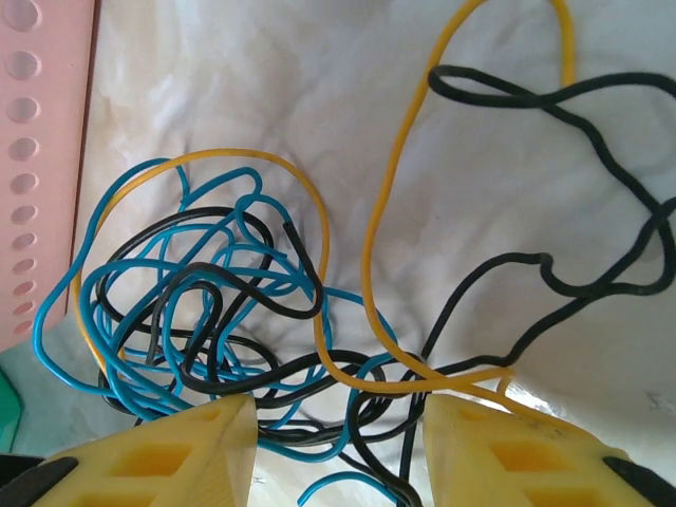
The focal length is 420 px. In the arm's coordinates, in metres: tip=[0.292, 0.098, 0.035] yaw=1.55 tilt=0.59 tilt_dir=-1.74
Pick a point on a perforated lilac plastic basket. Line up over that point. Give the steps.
Perforated lilac plastic basket: at (45, 34)
Spot straight below the gripper: (377, 374)
Gap right in the picture ≈ -0.108 m
Gap up in the picture ≈ 0.084 m
Picture right, in the arm's axes = (cos(yaw), sin(yaw)) = (cos(1.55), sin(1.55)) = (0.021, 1.000)
Picture up, in the arm's axes = (-sin(yaw), cos(yaw)) = (-1.000, 0.021)
Move = gap right × picture right + gap up × picture up = -0.108 × (0.021, 1.000) + 0.084 × (-1.000, 0.021) = (-0.086, -0.106) m
Target = tip + move = (0.292, 0.098) + (-0.086, -0.106) = (0.206, -0.008) m
Distance to move = √((-0.086)² + (-0.106)²) = 0.136 m
Lined up before moving (within 0.02 m)? 0.136 ≥ 0.02, so no
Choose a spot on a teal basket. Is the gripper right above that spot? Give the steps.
Teal basket: at (11, 406)
Spot straight below the gripper: (377, 374)
Gap right in the picture ≈ -0.307 m
Gap up in the picture ≈ -0.153 m
Picture right, in the arm's axes = (cos(yaw), sin(yaw)) = (cos(1.55), sin(1.55)) = (0.021, 1.000)
Picture up, in the arm's axes = (-sin(yaw), cos(yaw)) = (-1.000, 0.021)
Move = gap right × picture right + gap up × picture up = -0.307 × (0.021, 1.000) + (-0.153) × (-1.000, 0.021) = (0.147, -0.310) m
Target = tip + move = (0.292, 0.098) + (0.147, -0.310) = (0.439, -0.212) m
Distance to move = √(0.147² + (-0.310)²) = 0.343 m
Lined up (within 0.02 m)? 0.343 ≥ 0.02, so no
